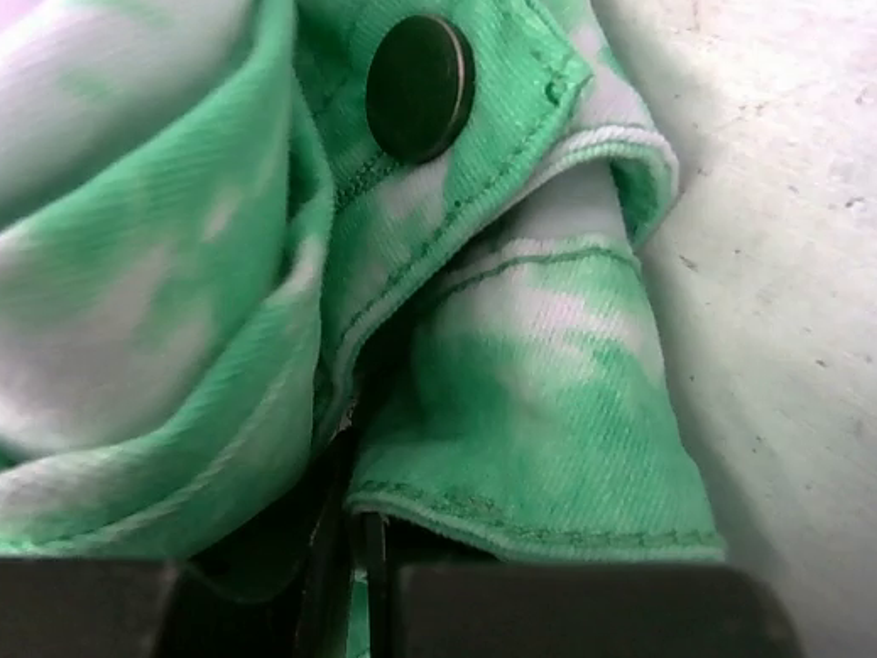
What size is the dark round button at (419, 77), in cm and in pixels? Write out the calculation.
Actual span ≈ 1.8 cm
Opposite edges: (419, 14), (419, 163)
Span in pixels = 163 − 14 = 149 px
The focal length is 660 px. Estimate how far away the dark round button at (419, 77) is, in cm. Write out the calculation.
Distance from the camera = focal length × actual span ÷ span in pixels = 660 × 1.8 ÷ 149 = 8.0 cm
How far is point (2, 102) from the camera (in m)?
0.053
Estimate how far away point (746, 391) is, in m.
0.084
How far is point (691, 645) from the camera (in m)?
0.031
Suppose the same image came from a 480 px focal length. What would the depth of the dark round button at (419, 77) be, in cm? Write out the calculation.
Distance from the camera = focal length × actual span ÷ span in pixels = 480 × 1.8 ÷ 149 = 5.8 cm
